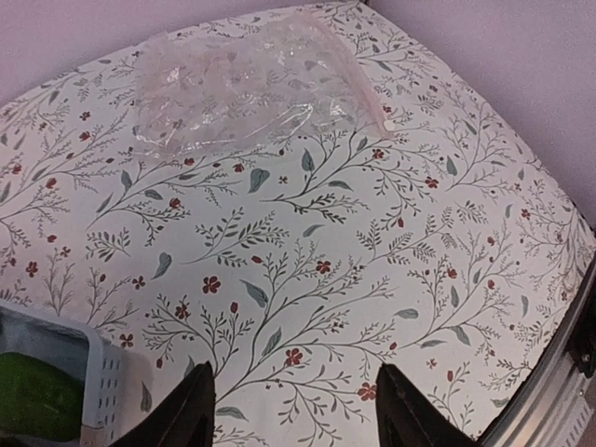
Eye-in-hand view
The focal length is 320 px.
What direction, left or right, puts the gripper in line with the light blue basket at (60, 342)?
Left
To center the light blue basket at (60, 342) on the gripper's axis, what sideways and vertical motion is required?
Left by 214 mm / down by 108 mm
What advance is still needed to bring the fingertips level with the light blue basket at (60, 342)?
87 mm
